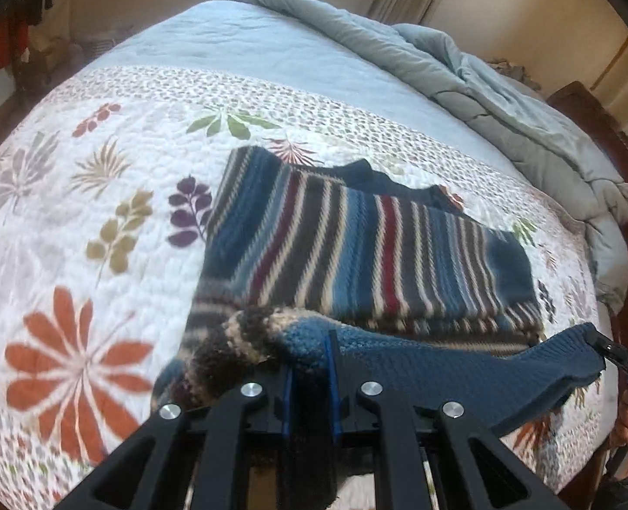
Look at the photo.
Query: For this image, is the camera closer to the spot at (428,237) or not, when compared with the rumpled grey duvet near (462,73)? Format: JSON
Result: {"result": true}
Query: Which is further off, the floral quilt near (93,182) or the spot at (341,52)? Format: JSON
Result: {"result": "spot at (341,52)"}
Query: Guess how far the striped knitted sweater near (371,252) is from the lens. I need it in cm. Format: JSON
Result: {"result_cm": 25.5}
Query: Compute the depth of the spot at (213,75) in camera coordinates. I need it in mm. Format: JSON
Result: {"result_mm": 426}
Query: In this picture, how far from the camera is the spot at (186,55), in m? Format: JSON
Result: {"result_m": 0.457}
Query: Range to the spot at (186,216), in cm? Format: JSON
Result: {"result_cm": 24.4}
